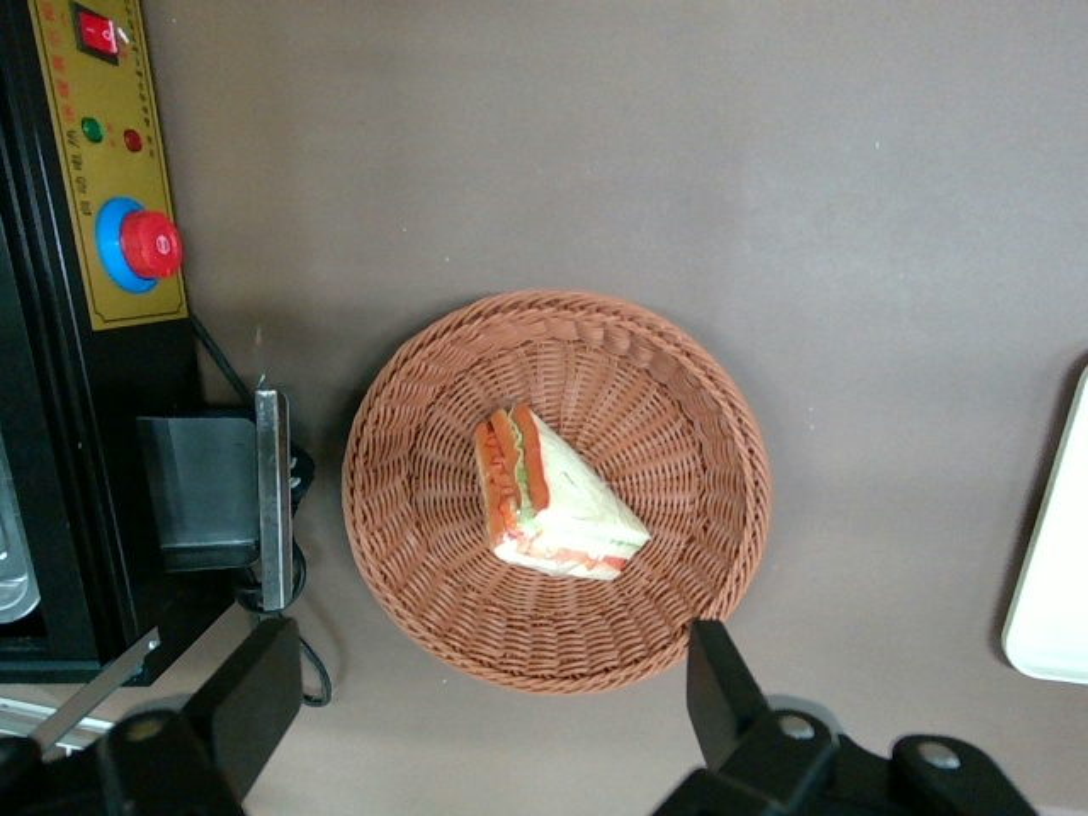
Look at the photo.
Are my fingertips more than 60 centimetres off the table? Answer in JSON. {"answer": false}
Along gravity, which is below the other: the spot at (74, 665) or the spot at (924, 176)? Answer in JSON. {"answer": "spot at (924, 176)"}
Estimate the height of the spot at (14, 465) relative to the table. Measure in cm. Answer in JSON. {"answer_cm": 14.1}
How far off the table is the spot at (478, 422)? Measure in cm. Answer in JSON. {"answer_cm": 1.7}
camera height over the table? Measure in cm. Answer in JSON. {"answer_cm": 47.9}
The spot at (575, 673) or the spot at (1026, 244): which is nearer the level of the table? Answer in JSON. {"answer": "spot at (1026, 244)"}
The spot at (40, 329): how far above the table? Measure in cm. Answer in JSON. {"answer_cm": 13.8}
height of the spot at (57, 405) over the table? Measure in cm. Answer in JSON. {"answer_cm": 13.6}
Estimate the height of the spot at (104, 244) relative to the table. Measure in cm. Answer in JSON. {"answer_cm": 9.0}
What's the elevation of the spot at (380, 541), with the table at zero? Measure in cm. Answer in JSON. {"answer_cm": 4.4}
